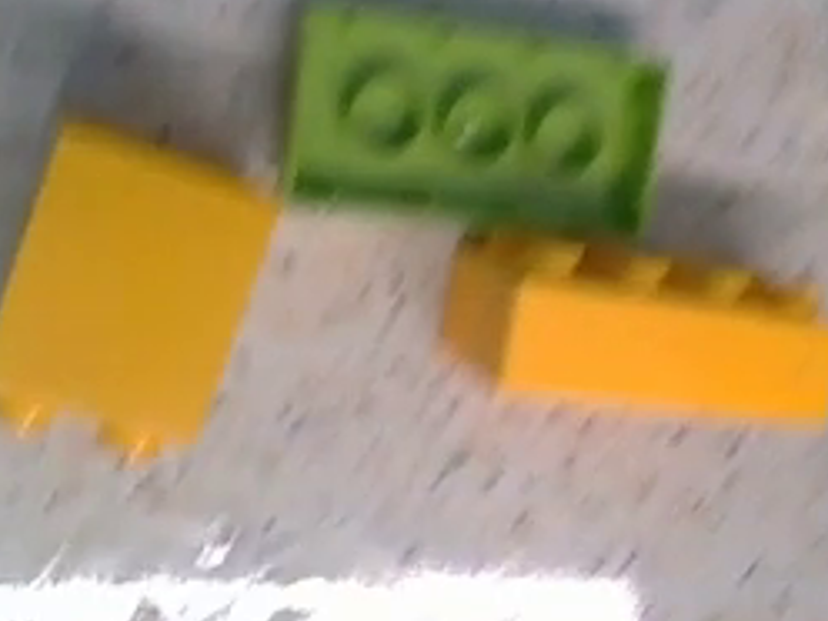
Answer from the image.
In comparison with the long yellow brick @ (646,325), is the green brick @ (475,111) positioned left or right in the photo? left
For grasp planning: is the width of the green brick @ (475,111) less than 49 millimeters? Write 1 for yes and 0 for no. 1
As seen in the frame, should the green brick @ (475,111) be carried up or down to reach the long yellow brick @ (646,325)? down
